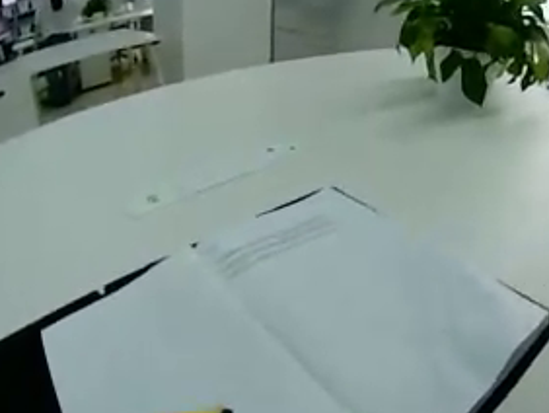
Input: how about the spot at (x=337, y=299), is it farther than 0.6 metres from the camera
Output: No.
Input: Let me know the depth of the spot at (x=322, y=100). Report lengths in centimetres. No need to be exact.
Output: Around 86 centimetres.
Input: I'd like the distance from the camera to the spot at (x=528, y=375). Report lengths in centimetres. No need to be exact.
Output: Around 25 centimetres.
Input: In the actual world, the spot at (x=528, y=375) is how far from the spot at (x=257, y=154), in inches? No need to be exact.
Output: Around 19 inches.
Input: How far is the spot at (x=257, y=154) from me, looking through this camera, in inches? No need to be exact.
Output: Around 25 inches.
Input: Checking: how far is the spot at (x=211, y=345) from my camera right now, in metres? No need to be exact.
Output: Around 0.31 metres.
